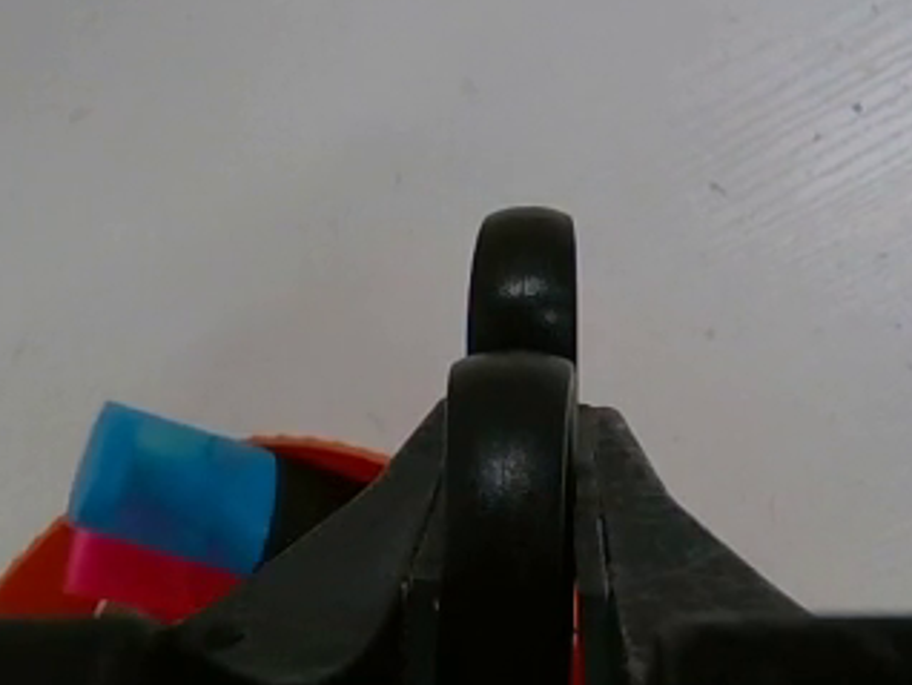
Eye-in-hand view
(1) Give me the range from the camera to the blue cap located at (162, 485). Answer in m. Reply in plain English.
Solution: The blue cap located at (162, 485) has a depth from the camera of 0.193 m.
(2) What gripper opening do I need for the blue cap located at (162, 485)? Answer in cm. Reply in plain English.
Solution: Side to side, the width of the blue cap located at (162, 485) is about 2.2 cm.
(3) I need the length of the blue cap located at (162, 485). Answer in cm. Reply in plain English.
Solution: In real life, the blue cap located at (162, 485) is about 3.4 cm long.
